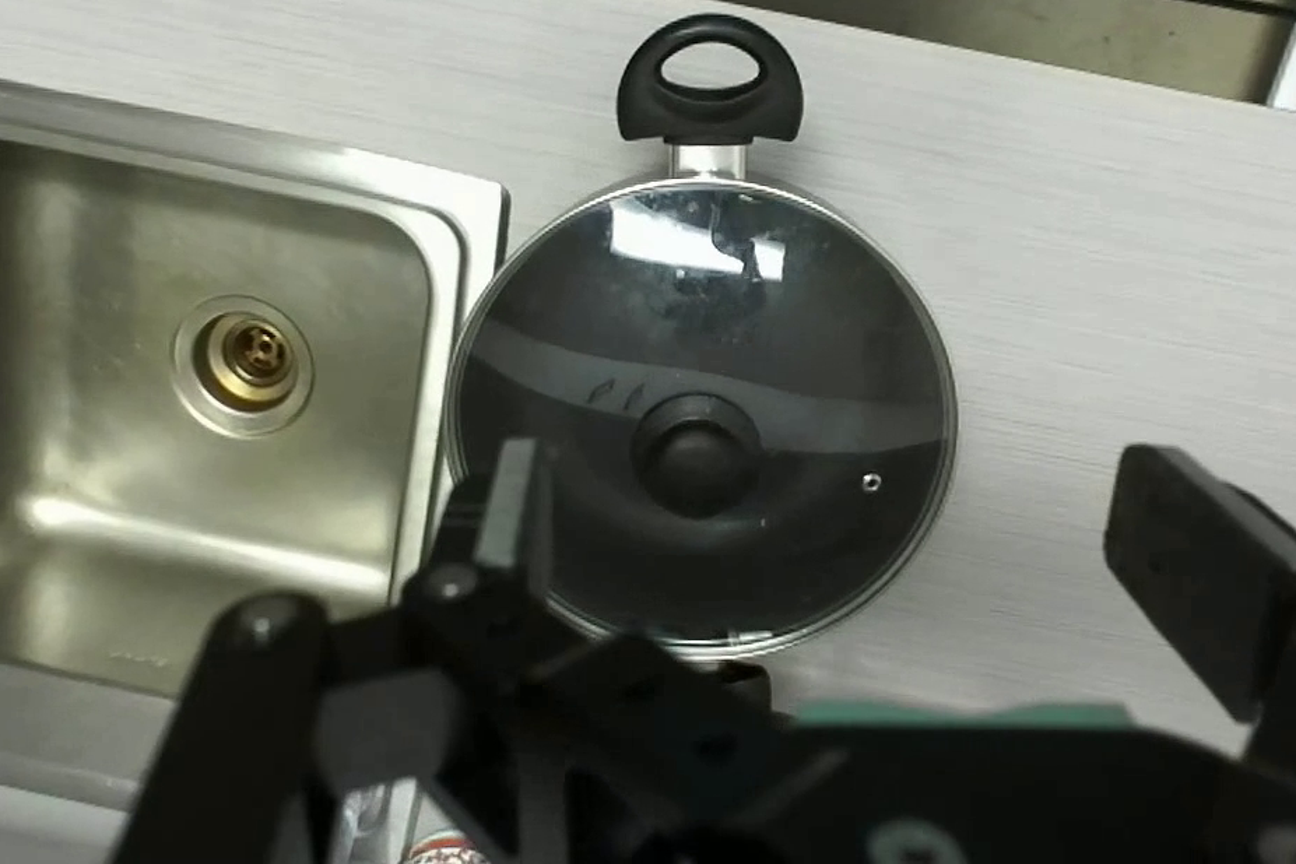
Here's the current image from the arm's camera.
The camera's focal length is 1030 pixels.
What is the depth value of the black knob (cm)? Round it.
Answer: It's about 45 centimetres away.
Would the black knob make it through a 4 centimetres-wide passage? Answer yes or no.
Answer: no
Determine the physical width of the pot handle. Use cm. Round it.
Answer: I'd put it at 8 centimetres.
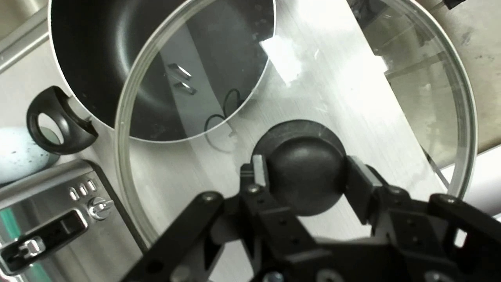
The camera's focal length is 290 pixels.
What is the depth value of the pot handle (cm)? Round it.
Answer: It's about 33 centimetres away.
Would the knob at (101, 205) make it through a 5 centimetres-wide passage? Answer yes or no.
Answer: yes
